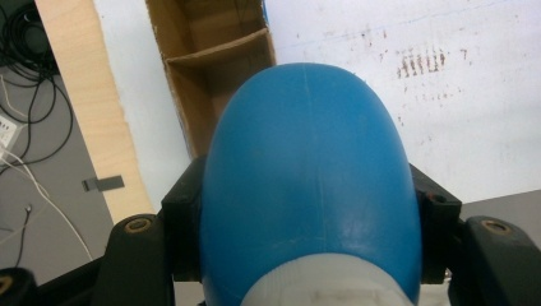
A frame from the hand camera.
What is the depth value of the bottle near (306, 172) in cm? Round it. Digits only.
7
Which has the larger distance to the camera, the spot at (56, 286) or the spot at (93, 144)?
spot at (93, 144)
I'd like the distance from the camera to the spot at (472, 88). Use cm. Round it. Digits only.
43
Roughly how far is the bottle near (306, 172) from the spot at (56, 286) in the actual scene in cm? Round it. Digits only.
6
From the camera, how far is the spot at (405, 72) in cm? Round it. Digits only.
42
